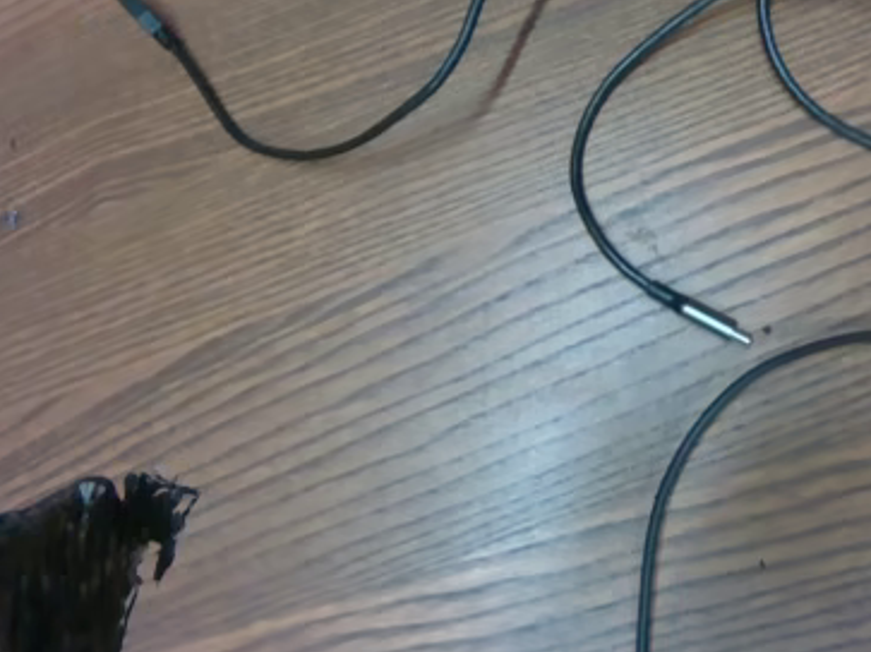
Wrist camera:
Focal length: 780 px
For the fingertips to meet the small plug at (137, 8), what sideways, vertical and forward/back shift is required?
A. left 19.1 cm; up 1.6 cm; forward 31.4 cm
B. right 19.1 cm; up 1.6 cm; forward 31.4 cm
A
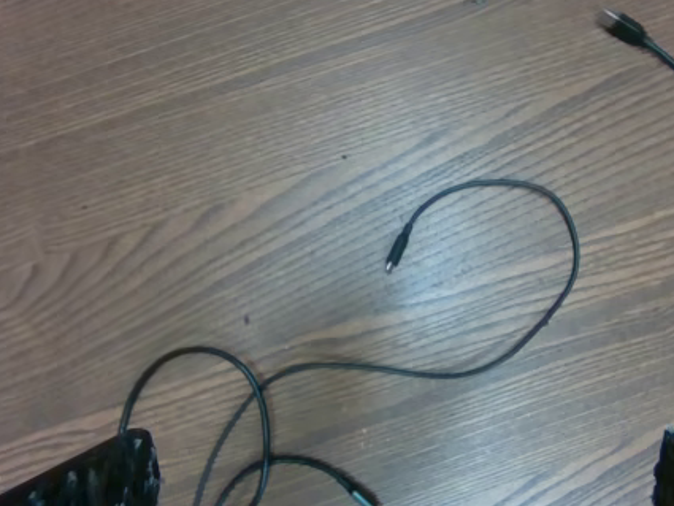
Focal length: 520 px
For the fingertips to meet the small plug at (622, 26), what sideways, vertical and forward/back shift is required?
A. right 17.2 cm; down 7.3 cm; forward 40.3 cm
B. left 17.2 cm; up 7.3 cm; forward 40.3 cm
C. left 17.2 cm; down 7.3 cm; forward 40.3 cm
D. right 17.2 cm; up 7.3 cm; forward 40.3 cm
D
